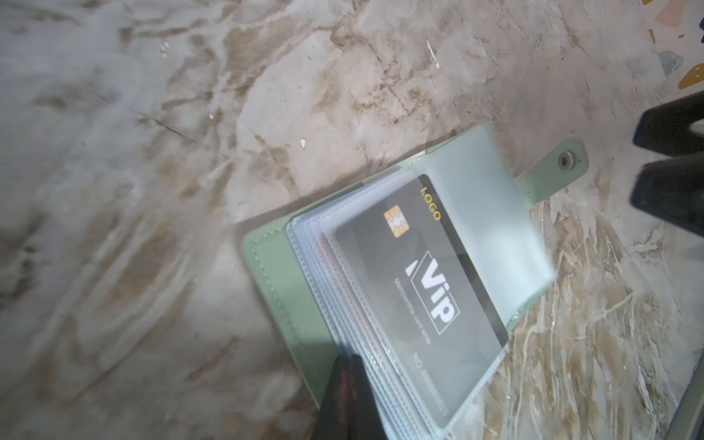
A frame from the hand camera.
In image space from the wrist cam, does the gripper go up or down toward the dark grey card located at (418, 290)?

up

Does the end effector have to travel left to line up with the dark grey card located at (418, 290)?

no

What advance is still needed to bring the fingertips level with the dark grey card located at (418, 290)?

around 0.020 m

